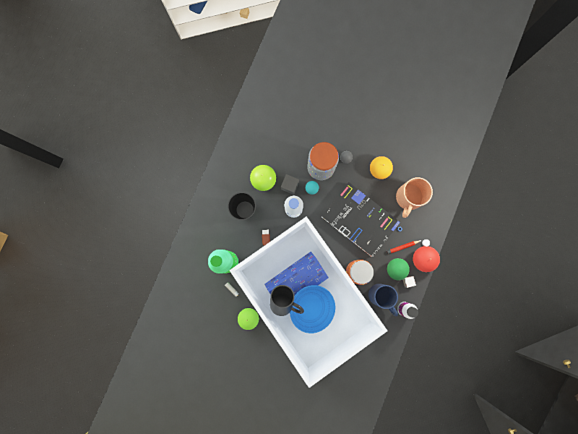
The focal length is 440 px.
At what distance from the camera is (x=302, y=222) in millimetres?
1214

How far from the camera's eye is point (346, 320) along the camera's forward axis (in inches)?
53.02

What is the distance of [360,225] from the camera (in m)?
1.35

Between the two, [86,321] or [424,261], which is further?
[86,321]

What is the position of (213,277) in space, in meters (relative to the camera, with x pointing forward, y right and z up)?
(1.369, -0.237, -0.189)

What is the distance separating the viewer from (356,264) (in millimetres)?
1272

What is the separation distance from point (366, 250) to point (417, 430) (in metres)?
1.30

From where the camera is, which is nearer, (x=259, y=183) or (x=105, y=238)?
(x=259, y=183)

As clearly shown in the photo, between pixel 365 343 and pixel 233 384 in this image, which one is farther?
pixel 233 384

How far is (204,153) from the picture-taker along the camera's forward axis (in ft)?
7.60

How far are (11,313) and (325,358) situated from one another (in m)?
1.79

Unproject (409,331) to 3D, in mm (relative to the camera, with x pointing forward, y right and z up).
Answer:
(1344, 371, -353)

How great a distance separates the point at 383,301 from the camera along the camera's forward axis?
1.35 m

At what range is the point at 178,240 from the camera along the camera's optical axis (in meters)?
1.38

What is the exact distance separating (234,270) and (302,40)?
0.80 meters

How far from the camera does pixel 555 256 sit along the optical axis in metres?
2.24

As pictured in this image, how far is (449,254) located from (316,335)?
117.9cm
